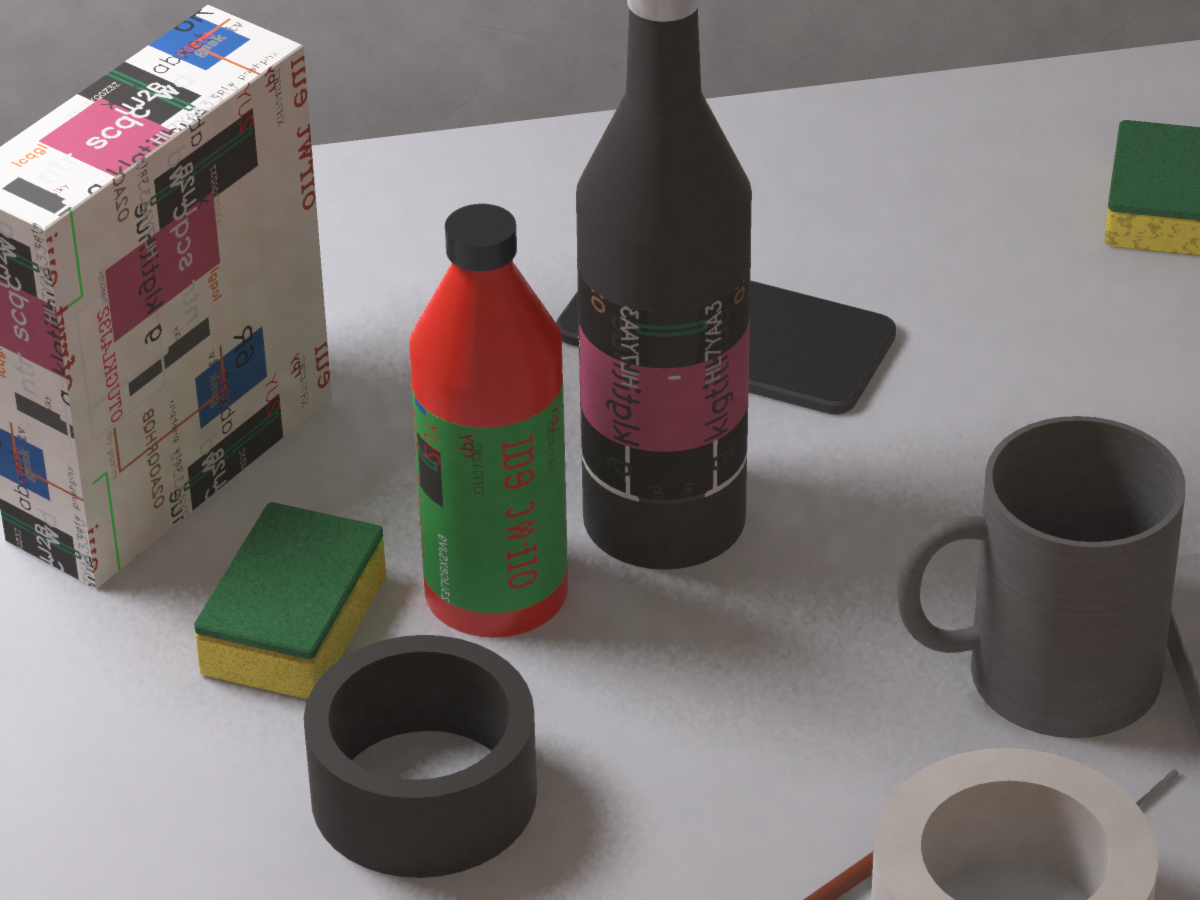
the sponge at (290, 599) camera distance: 1.6 meters
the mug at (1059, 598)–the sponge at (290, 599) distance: 0.3 meters
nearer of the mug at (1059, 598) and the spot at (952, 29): the mug at (1059, 598)
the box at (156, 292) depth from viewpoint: 1.6 meters
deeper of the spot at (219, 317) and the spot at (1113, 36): the spot at (1113, 36)
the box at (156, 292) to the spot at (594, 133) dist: 0.4 meters
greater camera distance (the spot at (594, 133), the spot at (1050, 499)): the spot at (594, 133)
